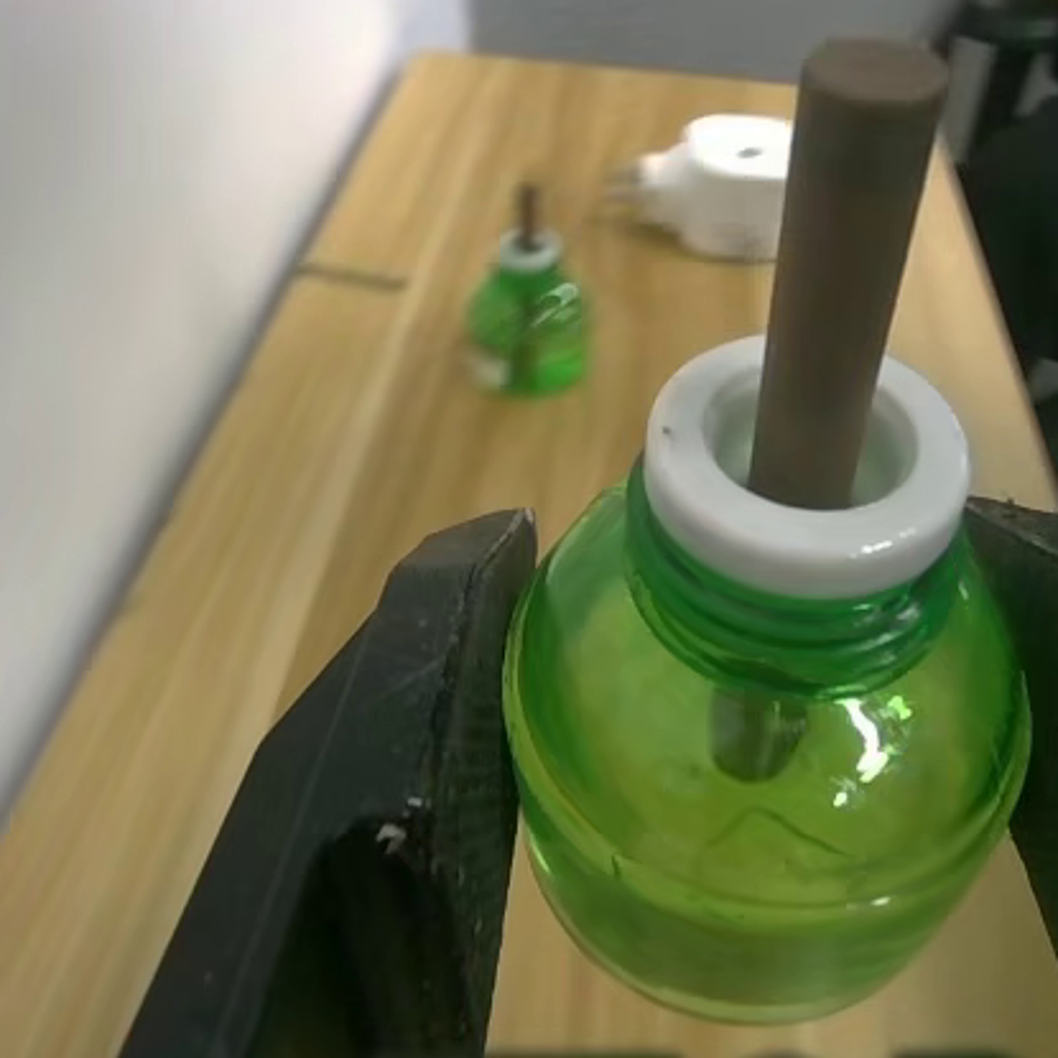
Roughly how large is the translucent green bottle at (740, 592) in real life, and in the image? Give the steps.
Physical size ~ 5.4 cm
Opposite edges: (695, 363), (825, 1013)
Apparent size = sqrt((825 - 695)**2 + (1013 - 363)**2) = 663 px
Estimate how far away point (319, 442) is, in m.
0.331
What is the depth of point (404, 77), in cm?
53.9
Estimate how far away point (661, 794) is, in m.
0.071
